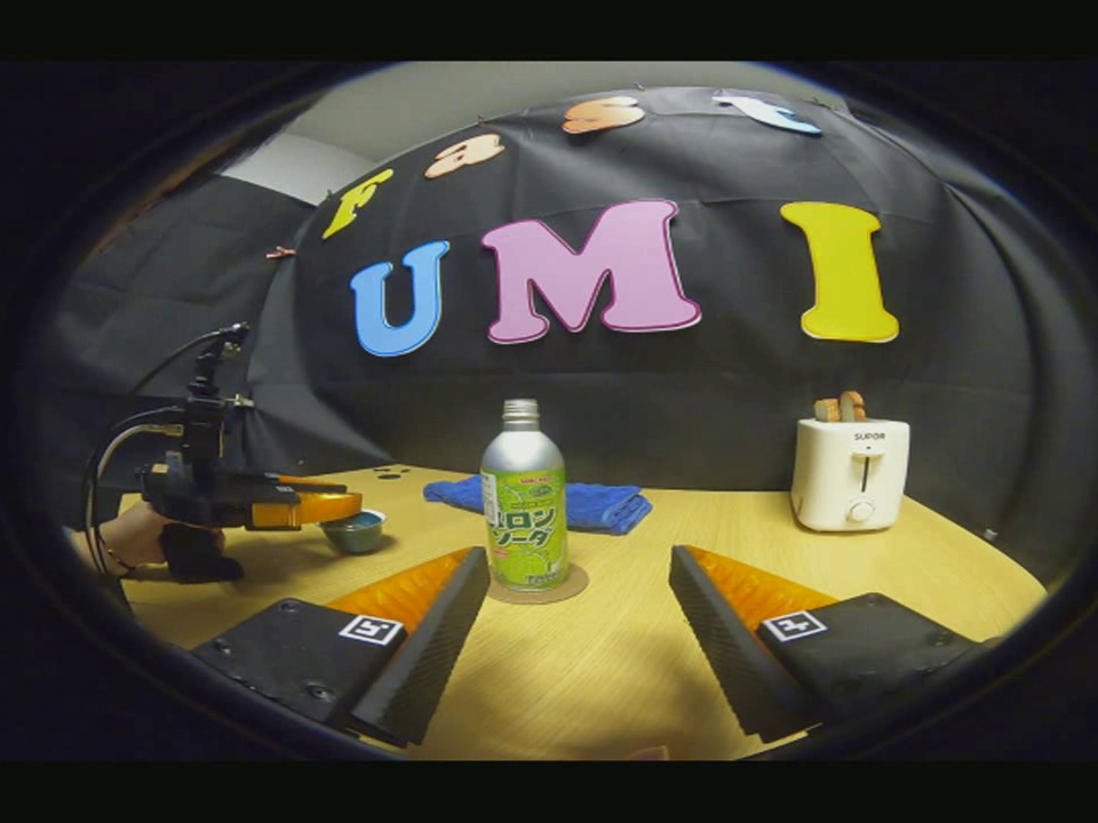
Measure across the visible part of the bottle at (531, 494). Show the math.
Real size: about 6.0 cm
Edges: (481, 497), (565, 493)
Apparent size = sqrt((565 - 481)^2 + (497 - 493)^2) = 84 px
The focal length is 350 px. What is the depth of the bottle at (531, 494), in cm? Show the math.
Distance = focal length * real size / apparent size = 350 * 6.0 / 84 = 25.0 cm
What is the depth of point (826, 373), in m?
0.394
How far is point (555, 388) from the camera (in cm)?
55.4
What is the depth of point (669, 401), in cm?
49.8
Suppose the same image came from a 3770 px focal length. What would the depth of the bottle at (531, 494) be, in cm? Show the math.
Distance = focal length * real size / apparent size = 3770 * 6.0 / 84 = 269.3 cm
